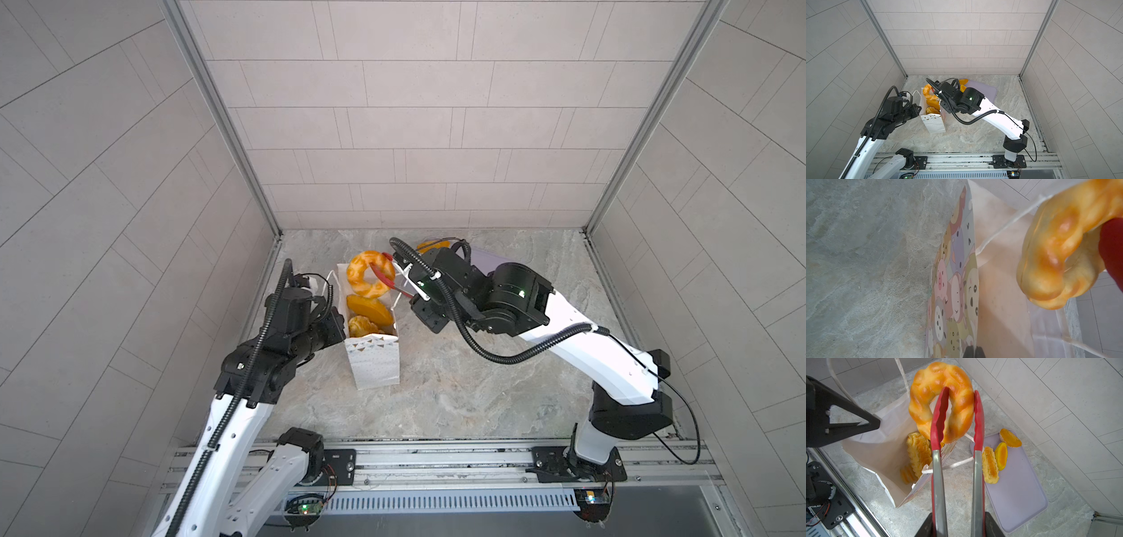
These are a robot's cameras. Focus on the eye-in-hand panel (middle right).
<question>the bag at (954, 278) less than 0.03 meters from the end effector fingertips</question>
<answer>Nope.</answer>
